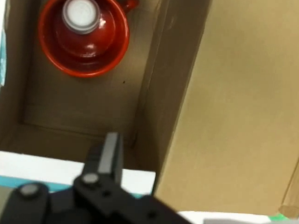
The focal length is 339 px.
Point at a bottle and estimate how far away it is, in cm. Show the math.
Pixel: (80, 14)
Opposite edges: (62, 14), (100, 14)
Apparent size = 100 - 62 = 38 px
Physical size ~ 3.9 cm
Distance from the camera = focal length * physical size / apparent size = 339 * 3.9 / 38 = 34.8 cm
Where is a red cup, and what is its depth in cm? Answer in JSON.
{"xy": [113, 44], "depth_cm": 38.2}
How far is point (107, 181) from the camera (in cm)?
11.4
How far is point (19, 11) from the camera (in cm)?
29.6
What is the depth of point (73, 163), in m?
0.32
